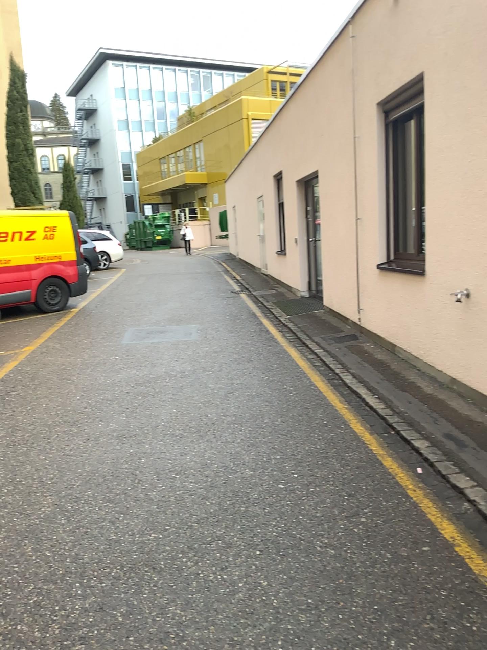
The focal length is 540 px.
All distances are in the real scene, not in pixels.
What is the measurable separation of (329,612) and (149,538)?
0.98m

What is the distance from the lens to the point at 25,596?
231 centimetres

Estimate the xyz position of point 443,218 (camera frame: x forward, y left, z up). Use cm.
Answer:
(446, -167, 82)

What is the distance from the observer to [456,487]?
3.05 m

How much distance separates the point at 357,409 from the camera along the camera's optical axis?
14.3ft

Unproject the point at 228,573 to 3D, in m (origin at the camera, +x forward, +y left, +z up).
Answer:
(2.41, 0.06, -1.14)

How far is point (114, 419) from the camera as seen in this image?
4.33 meters

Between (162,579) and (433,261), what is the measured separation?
3.48 metres

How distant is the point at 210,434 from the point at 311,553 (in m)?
1.58

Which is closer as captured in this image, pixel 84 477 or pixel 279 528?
pixel 279 528

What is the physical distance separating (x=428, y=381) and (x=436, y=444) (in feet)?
4.26

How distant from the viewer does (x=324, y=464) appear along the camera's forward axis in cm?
345

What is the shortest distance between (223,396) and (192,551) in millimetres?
2229

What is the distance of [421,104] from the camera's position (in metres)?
4.78

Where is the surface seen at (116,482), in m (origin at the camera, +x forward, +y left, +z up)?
(3.29, 0.77, -1.00)

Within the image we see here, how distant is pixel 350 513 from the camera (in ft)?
9.43

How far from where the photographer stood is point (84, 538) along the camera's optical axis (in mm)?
2717

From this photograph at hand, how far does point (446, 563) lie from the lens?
243cm

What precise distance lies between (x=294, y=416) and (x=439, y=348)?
149 centimetres
